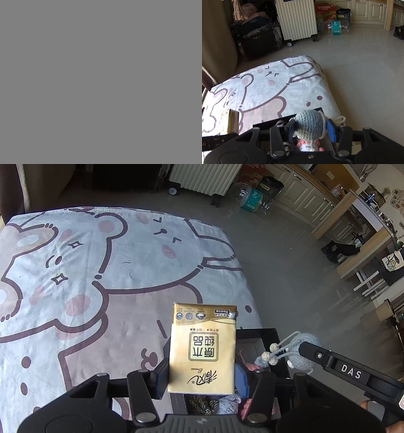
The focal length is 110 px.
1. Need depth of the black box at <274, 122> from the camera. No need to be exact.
Approximately 277 mm
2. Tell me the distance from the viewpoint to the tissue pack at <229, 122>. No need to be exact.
Approximately 159 mm
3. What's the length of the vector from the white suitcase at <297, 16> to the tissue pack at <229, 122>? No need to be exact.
Approximately 1030 mm
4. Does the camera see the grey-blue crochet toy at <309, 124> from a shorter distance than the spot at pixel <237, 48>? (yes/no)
Yes
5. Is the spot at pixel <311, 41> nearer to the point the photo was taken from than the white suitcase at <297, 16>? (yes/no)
No
